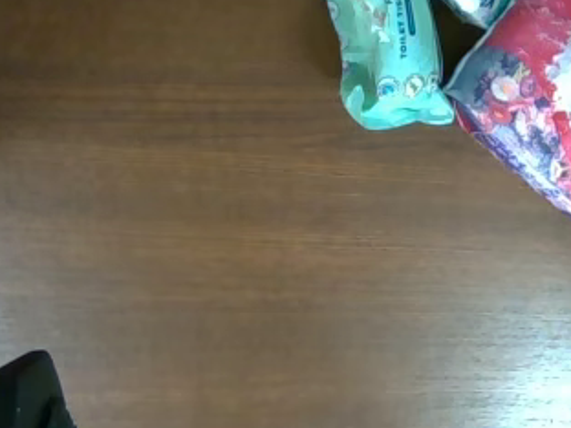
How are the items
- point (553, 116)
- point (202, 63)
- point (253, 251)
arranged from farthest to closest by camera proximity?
point (253, 251), point (202, 63), point (553, 116)

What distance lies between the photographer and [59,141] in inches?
14.26

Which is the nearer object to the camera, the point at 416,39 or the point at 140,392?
the point at 416,39

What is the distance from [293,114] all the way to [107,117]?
0.109m

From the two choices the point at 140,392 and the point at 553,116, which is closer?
the point at 553,116

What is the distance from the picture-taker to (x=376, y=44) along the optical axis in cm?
30.7

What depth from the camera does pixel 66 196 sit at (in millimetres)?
370

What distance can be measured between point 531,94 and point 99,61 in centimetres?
24.4

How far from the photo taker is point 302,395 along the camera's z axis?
0.406m

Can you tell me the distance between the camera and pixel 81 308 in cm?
38.8

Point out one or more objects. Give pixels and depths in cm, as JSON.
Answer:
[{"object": "green wipes pack", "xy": [379, 15], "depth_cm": 30.1}]

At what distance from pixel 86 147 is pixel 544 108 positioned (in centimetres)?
26.2

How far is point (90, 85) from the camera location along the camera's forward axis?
354mm

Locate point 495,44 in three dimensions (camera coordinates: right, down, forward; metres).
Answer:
(0.115, -0.093, 0.310)

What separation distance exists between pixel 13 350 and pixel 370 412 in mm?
231

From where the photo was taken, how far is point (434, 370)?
1.326ft

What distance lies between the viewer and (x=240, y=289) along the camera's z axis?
387mm

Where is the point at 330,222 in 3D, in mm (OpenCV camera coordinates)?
(29, 5, 377)
